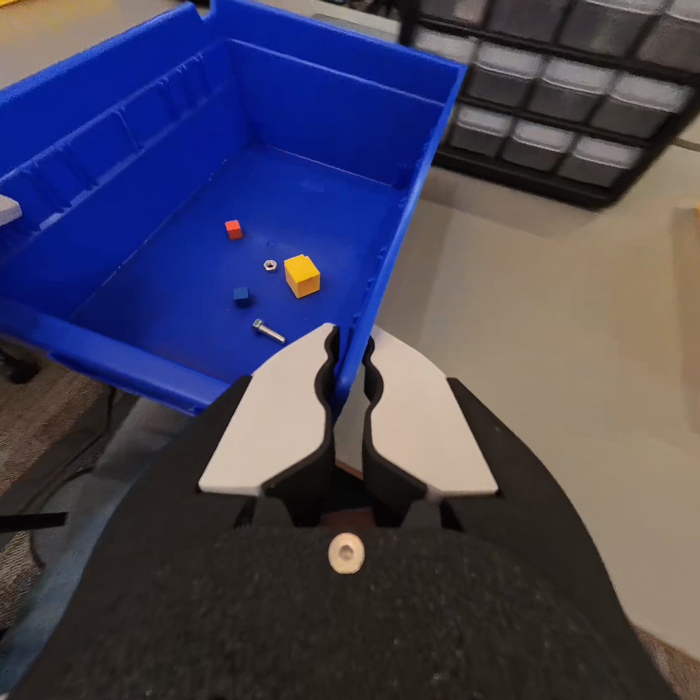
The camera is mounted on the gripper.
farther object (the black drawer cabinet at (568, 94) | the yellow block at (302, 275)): the black drawer cabinet
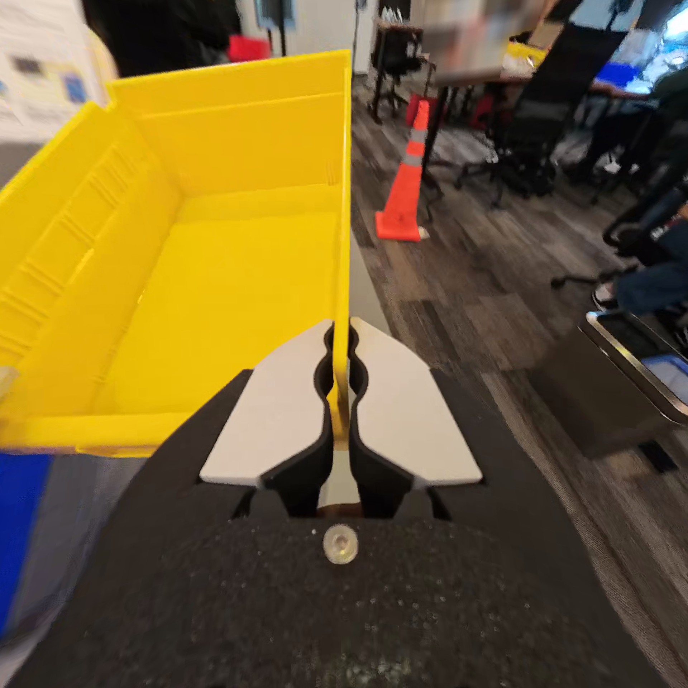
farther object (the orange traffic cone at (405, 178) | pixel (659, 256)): the orange traffic cone at (405, 178)
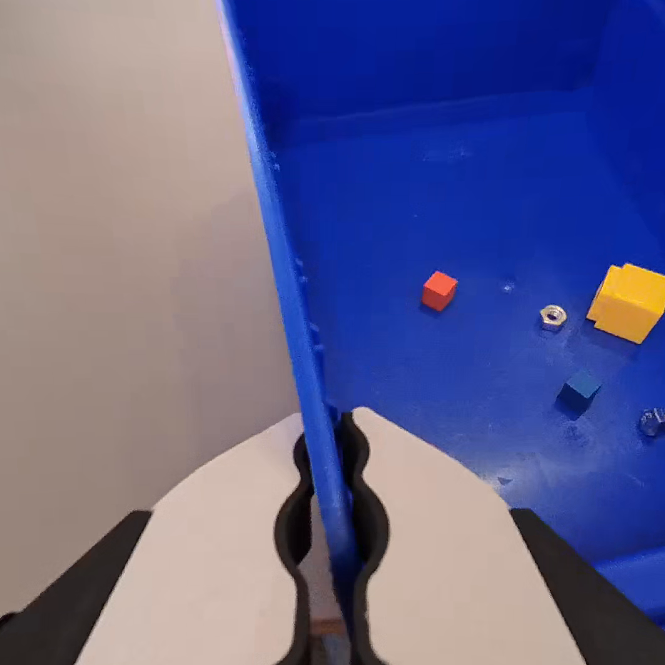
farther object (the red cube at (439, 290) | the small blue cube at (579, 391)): the red cube
